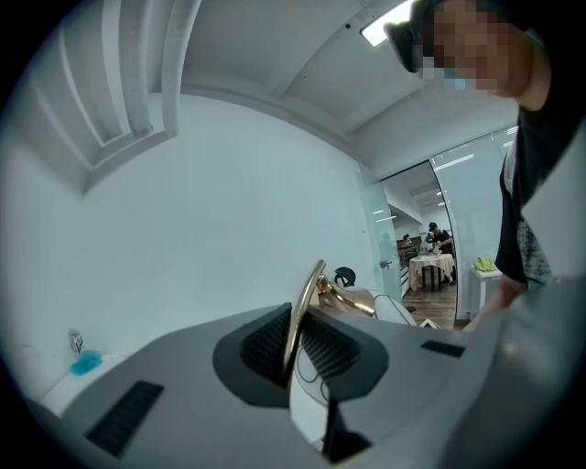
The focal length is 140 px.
The distance from the point at (x=242, y=194) to the gold stem at (x=297, y=316) is 809 millimetres.
Comparing how far the point at (x=242, y=194) and the point at (x=374, y=186) are from the camera, the nearer is the point at (x=242, y=194).
In camera coordinates, the point at (x=250, y=219) has a depth of 787 millimetres.
From the viewpoint of this photo, the gold stem at (x=297, y=316) is 99 millimetres away.
Comparing the point at (x=258, y=263) and the point at (x=298, y=244), the smaller distance from the camera belongs to the point at (x=258, y=263).
The point at (x=189, y=155) appears at a camera distance of 633 millimetres.
